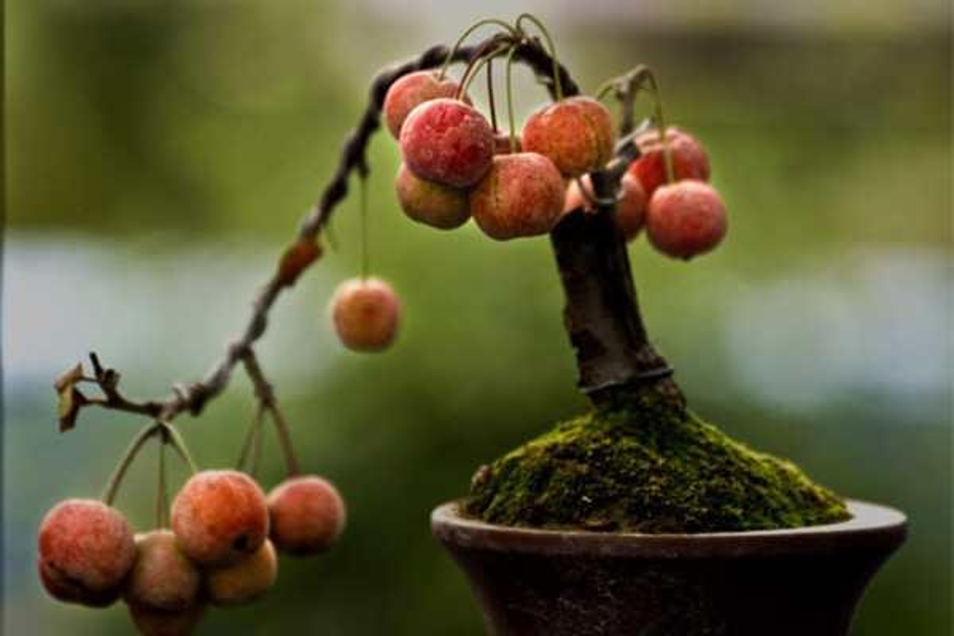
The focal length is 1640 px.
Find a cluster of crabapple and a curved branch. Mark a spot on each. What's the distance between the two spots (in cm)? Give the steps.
Cluster of crabapple: pixel (542, 169), depth ≈ 32.6 cm
Curved branch: pixel (306, 232), depth ≈ 41.8 cm
Gap across the image ≈ 5.7 cm
Depth gap = 41.8 - 32.6 = 9.2 cm
Straight-line distance = sqrt(gap across the image^2 + depth gap^2) = sqrt(5.7^2 + 9.2^2) = 10.8 cm
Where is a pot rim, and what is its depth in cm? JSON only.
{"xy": [670, 547], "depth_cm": 32.3}
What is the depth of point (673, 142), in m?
0.394
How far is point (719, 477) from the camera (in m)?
0.352
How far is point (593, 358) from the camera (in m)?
0.379
